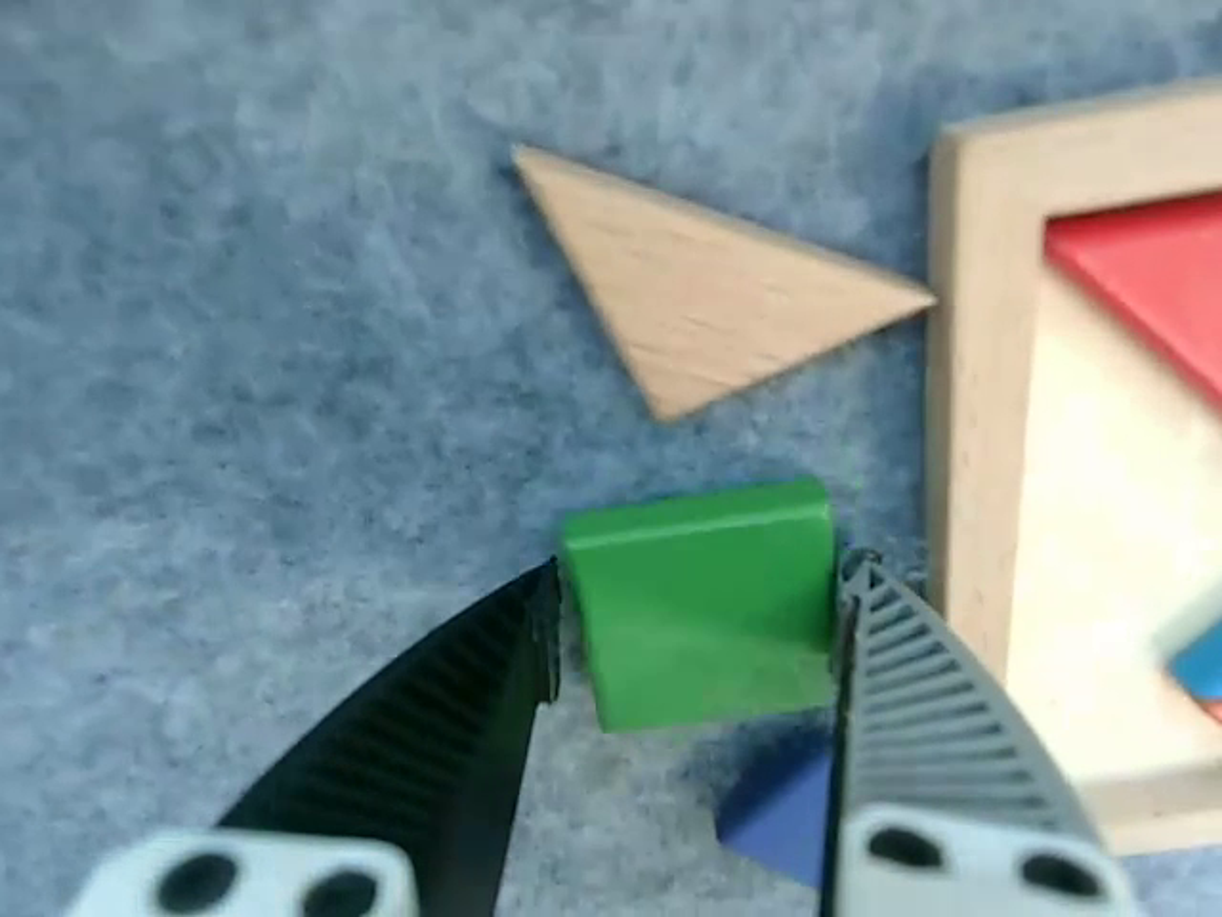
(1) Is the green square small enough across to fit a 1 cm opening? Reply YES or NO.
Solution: NO.
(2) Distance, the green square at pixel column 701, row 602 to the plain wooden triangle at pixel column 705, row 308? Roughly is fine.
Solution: 4 cm.
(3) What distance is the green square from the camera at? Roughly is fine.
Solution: 12 cm.
